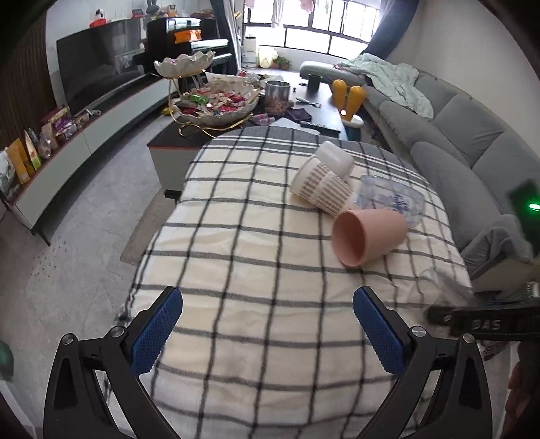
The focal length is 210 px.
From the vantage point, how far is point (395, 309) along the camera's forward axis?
0.759ft

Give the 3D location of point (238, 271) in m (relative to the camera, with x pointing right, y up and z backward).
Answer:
(-0.037, -0.053, -0.255)

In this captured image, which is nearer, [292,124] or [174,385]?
[174,385]

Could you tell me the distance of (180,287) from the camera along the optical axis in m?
0.234

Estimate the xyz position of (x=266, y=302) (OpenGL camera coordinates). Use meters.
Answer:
(-0.001, -0.086, -0.235)

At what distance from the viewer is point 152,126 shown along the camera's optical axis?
4.900ft

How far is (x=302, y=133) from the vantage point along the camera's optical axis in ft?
1.571

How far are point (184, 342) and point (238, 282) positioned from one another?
0.099m

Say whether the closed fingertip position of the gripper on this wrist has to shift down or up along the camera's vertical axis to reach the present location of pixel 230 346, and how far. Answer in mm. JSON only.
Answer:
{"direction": "down", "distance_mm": 93}

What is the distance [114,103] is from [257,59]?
11.472 ft

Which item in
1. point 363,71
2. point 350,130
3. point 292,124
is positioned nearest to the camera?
point 292,124

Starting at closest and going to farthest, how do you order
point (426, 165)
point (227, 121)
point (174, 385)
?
point (174, 385) < point (227, 121) < point (426, 165)

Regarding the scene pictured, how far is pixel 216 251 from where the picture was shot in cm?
26.8

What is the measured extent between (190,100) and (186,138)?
0.139m

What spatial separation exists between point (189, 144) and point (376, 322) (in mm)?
666

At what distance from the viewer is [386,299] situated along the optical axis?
0.241 meters

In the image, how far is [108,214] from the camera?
2.921ft

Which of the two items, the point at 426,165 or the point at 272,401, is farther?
the point at 426,165

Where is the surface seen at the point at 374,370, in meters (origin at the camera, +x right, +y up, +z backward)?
(0.129, -0.171, -0.183)

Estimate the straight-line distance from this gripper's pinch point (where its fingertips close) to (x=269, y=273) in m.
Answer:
0.129

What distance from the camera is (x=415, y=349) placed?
0.053m

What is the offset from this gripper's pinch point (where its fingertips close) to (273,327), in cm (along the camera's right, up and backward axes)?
(0.6, -7.6, -8.6)

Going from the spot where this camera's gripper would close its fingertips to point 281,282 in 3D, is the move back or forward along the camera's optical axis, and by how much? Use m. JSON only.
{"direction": "forward", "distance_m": 0.121}

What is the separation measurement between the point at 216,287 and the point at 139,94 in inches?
72.05

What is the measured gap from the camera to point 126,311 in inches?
8.20

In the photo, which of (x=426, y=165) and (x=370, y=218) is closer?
(x=370, y=218)

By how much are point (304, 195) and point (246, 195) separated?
94 millimetres
